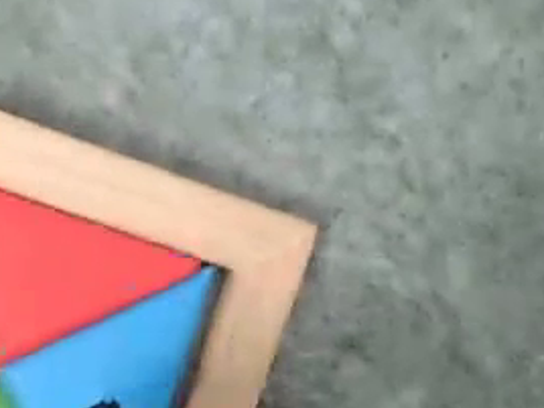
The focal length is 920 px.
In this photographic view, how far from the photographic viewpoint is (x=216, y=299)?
5.37 inches

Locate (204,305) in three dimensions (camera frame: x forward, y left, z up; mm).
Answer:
(136, 10, -15)

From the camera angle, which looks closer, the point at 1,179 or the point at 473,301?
the point at 1,179

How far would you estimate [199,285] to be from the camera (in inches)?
5.33

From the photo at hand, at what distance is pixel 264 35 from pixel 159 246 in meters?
0.036

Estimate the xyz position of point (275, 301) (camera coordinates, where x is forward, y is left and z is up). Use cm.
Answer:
(13.7, -0.1, -1.4)

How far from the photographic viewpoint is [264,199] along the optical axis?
0.143 metres

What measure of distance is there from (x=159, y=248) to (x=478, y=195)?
0.051 metres

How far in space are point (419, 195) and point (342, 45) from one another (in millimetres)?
26

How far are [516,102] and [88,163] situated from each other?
0.219 ft

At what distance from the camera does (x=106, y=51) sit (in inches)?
5.43

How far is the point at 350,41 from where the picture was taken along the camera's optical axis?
0.474 feet

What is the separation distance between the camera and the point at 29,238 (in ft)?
0.425

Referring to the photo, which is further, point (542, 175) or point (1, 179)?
point (542, 175)

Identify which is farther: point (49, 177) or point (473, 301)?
point (473, 301)

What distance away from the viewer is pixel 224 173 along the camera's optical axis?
0.141 meters

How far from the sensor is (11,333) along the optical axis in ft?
0.425

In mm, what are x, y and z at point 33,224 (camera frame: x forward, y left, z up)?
(130, 34, -3)

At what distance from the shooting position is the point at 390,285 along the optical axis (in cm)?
14.6
